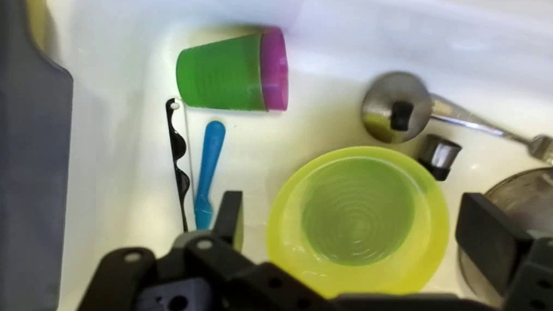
Operator: how far between the spot at pixel <544, 108> and the spot at pixel <254, 67>
Measure in inches. Return JSON.
Robot: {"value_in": 12.6}
Operator: how far between the spot at pixel <259, 58> and the spot at pixel <103, 87>
Measure in inches. Return JSON.
Robot: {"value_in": 5.5}
Operator: how far between the spot at pixel <43, 115> and the spot at pixel <25, 277>
Measure in inches. Return JSON.
Robot: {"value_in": 4.4}
